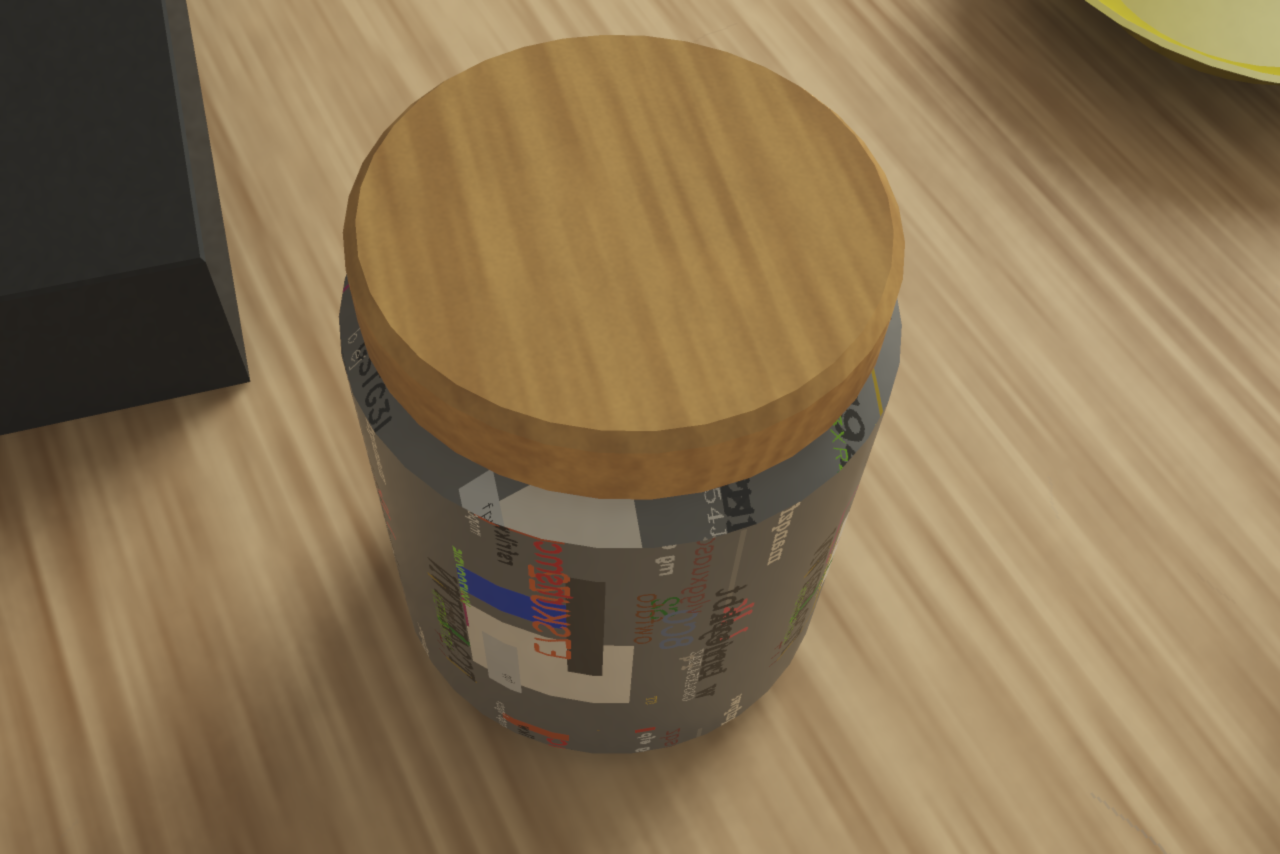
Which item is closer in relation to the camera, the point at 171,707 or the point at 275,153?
the point at 171,707

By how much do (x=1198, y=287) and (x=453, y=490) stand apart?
22.2 centimetres

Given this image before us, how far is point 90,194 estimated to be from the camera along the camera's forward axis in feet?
0.841

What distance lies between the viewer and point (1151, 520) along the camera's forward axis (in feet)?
0.892

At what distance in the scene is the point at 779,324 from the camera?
6.39 inches

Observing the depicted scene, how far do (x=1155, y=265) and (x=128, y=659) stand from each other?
0.256m

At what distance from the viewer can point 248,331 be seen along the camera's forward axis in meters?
0.291

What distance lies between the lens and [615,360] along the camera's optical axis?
158 millimetres

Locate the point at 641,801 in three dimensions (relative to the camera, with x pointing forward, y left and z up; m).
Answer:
(0.233, 0.000, -0.070)

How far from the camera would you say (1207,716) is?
0.810ft

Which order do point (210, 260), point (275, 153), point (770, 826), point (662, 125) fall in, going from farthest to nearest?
point (275, 153)
point (210, 260)
point (770, 826)
point (662, 125)

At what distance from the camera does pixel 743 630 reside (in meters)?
0.200

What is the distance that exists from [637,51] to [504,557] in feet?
0.263

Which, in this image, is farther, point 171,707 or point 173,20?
point 173,20

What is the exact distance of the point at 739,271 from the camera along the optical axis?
16.7 cm

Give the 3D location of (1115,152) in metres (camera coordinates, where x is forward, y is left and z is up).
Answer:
(0.337, -0.129, 0.074)

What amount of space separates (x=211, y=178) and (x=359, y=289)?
0.161m
